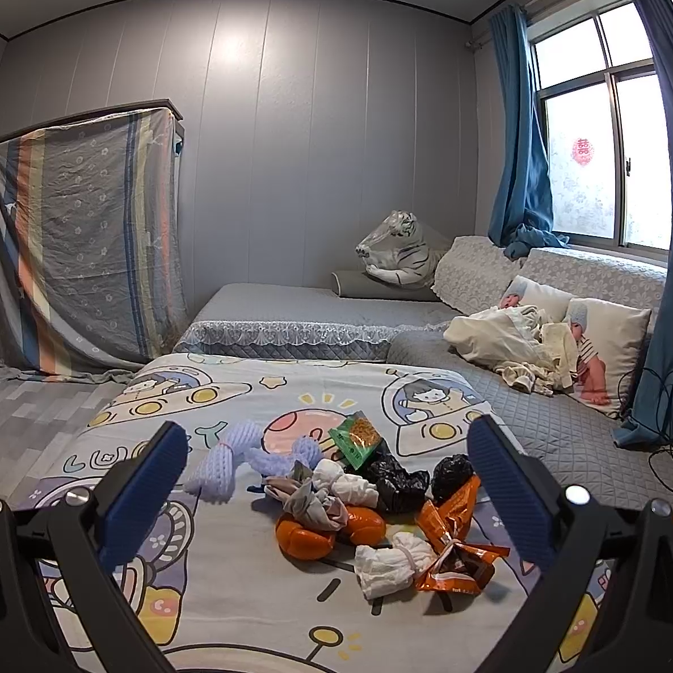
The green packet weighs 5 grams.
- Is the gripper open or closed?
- The gripper is open, with its two jaws spread apart.
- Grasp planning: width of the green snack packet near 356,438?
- It's about 0.058 m across.
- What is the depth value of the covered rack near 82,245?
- 1.674 m, roughly.
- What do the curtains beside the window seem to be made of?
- The curtains seem to be made of fabric.
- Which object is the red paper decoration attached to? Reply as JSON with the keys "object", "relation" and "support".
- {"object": "red paper decoration", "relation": "on", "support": "window"}
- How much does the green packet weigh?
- 5 grams
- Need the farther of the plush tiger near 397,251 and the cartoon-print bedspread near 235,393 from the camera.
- The plush tiger is further away.
